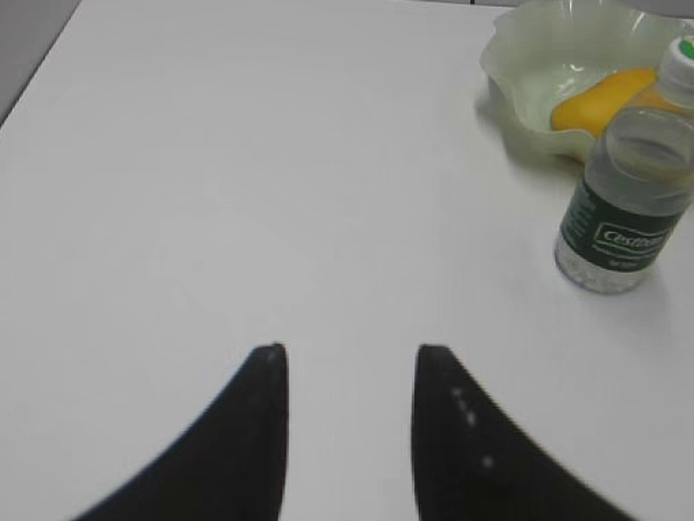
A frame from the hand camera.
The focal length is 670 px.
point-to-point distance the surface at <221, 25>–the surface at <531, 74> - 0.296 meters
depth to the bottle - 0.378 meters
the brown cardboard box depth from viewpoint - no brown cardboard box in this image
